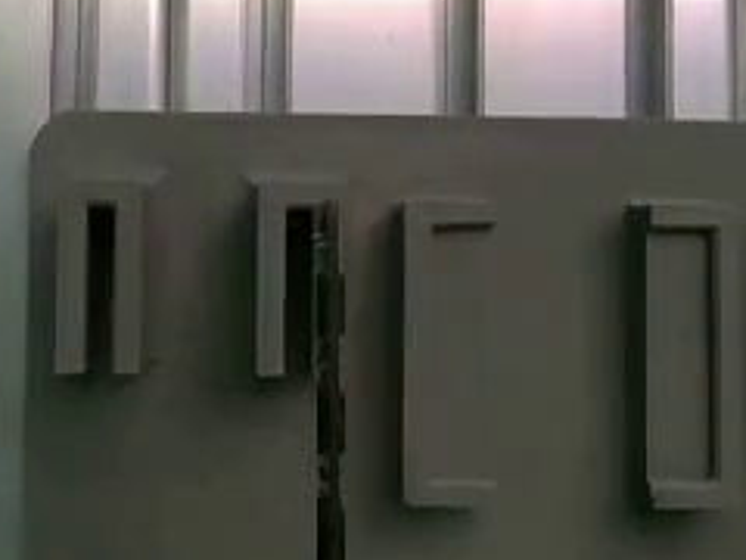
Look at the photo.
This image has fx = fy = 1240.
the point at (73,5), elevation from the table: 0.0 centimeters
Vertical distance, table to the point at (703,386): 1.6 centimeters
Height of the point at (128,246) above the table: 2.9 centimeters
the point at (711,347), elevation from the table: 1.6 centimeters
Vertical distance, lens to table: 25.2 centimeters
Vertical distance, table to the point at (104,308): 2.3 centimeters
